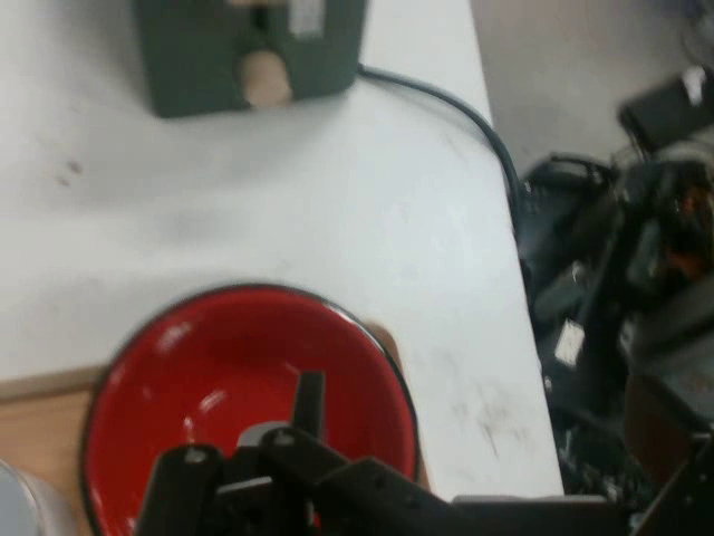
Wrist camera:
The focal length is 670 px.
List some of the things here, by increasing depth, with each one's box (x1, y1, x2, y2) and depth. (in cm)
white cup: [0, 460, 78, 536]; 30.5 cm
red bowl: [81, 285, 418, 536]; 36.7 cm
green toaster: [134, 0, 366, 117]; 37.9 cm

